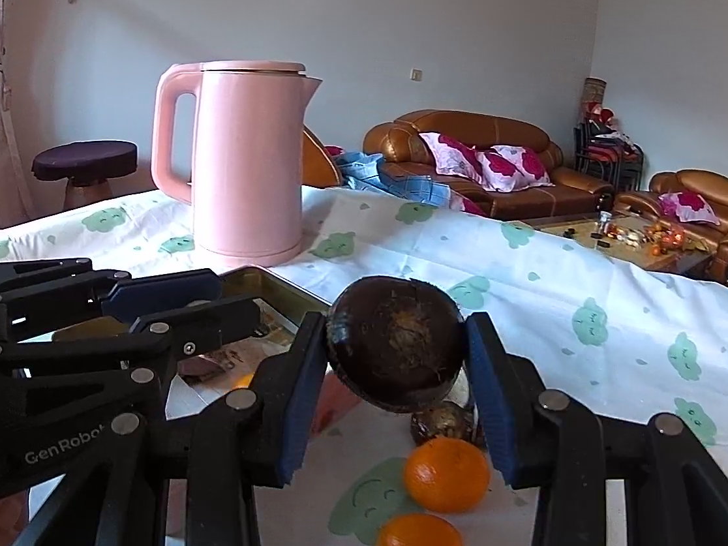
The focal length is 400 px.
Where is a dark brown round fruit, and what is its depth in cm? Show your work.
Position in the image: (397, 349)
Endpoints: (325, 337), (466, 354)
Size in the image = √((466 - 325)² + (354 - 337)²) = 142 px
Physical size ≈ 4.0 cm
Distance = focal length · physical size / size in the image = 400 · 4.0 / 142 = 11.3 cm
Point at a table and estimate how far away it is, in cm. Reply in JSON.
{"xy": [616, 311], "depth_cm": 39.2}
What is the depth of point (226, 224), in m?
0.421
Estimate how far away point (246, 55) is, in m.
2.251
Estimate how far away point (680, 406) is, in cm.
26.2
